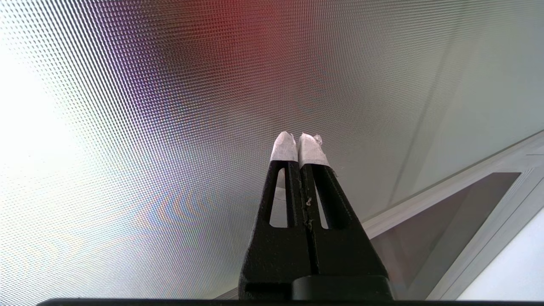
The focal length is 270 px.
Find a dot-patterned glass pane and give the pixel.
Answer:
[148, 106]

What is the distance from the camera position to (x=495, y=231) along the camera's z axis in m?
0.487
